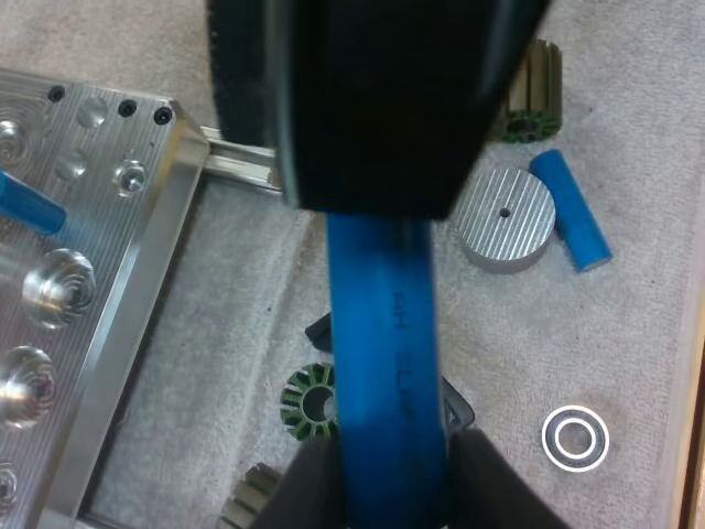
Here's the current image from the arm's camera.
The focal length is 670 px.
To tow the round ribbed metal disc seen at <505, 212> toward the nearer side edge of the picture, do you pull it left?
no
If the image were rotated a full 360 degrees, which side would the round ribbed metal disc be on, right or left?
right
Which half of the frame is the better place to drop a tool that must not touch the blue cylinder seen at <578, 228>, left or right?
left
